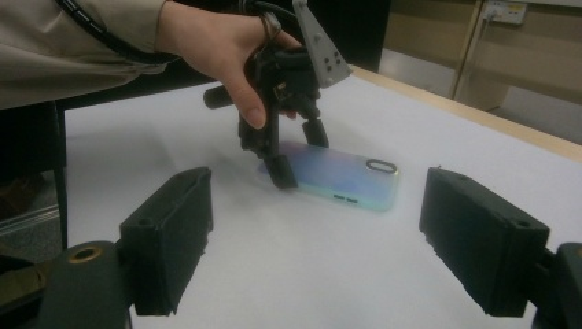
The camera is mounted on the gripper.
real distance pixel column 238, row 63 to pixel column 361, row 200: 17.3 cm
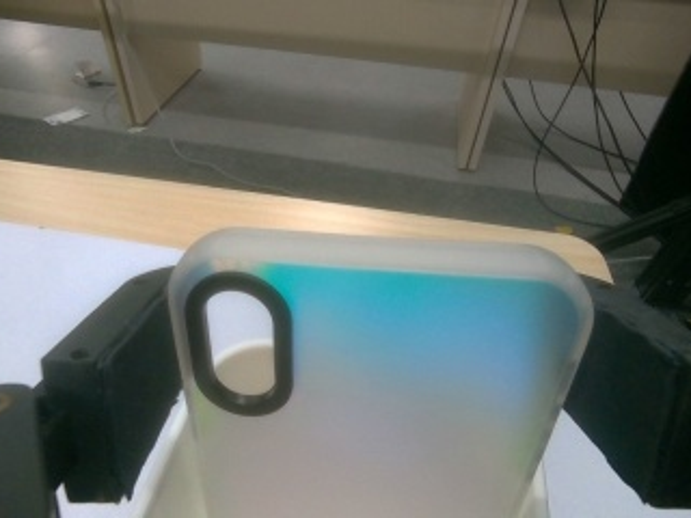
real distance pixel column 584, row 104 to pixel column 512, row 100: 27.2 cm
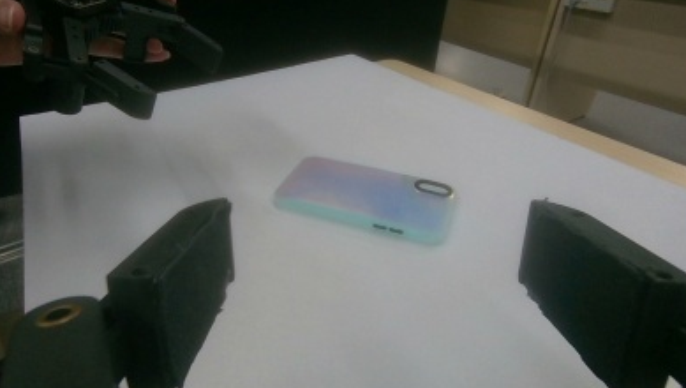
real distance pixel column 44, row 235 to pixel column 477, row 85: 248.8 cm
